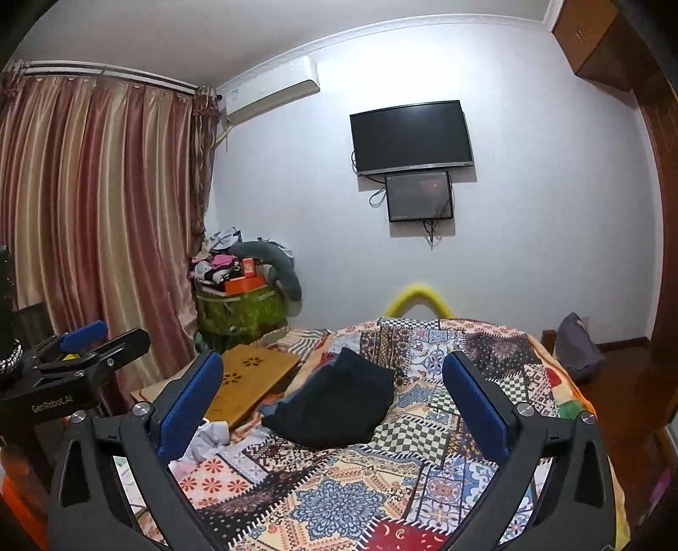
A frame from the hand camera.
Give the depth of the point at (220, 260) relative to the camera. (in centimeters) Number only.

169.7

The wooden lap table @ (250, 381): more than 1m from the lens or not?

nope

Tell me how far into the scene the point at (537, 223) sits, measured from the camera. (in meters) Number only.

1.186

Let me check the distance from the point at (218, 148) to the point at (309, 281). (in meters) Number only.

1.456

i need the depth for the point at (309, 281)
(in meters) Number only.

1.880

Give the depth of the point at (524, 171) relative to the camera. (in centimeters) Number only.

114.8

